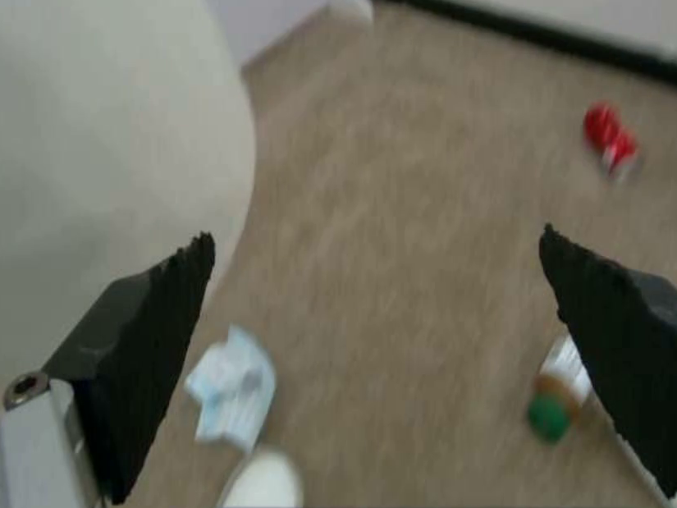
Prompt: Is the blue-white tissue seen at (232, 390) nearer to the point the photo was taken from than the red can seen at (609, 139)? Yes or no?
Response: yes

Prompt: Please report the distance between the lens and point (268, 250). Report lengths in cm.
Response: about 65.2 cm

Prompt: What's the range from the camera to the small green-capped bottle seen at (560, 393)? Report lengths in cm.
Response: about 44.5 cm

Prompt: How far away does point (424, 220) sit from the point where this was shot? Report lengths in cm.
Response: about 67.3 cm

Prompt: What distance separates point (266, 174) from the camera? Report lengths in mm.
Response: about 759 mm

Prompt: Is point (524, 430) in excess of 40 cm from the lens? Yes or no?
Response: yes

